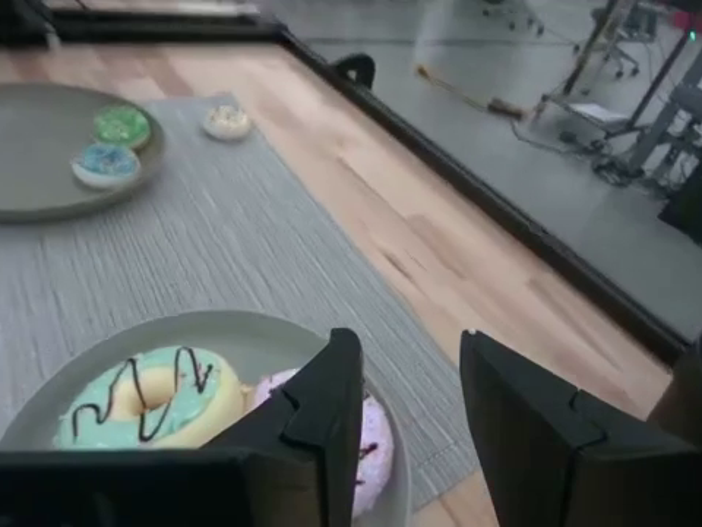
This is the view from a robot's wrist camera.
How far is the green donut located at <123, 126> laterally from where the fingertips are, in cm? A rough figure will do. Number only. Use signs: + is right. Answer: -23
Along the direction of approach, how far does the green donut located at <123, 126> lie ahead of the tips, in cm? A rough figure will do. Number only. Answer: 35
